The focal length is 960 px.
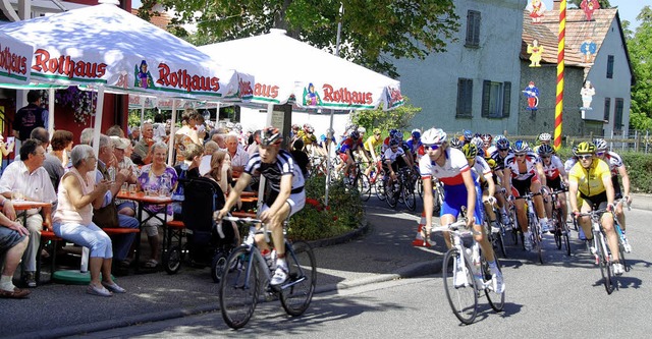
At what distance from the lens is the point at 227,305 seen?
8648mm

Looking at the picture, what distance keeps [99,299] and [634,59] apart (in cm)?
6384

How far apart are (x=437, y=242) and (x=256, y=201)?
387 centimetres

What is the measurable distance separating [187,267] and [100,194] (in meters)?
2.35

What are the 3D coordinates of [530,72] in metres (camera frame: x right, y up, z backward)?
(10.22, 4.84, -48.19)

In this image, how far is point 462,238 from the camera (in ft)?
31.9

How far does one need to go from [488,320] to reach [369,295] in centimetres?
176

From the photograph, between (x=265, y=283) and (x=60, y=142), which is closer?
(x=265, y=283)

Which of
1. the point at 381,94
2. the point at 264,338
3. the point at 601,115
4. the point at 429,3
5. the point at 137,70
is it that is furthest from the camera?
the point at 601,115

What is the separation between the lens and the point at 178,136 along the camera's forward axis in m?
16.5

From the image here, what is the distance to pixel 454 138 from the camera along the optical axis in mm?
13031

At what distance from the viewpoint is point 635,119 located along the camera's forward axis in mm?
66750

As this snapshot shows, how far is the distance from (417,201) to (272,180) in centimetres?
1487

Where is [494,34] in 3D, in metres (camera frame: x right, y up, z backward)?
(7.91, 6.35, -45.19)

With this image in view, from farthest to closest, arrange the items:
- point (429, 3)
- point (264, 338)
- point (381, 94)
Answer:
point (429, 3), point (381, 94), point (264, 338)

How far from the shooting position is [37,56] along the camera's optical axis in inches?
385

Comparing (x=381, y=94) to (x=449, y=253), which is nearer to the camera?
(x=449, y=253)

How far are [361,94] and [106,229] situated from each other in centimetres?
465

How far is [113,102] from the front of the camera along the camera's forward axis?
21125mm

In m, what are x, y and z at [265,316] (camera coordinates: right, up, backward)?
(-0.61, -1.48, -9.70)

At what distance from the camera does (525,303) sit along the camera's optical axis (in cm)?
1096

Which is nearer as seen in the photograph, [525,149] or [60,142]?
[60,142]

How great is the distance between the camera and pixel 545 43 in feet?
167
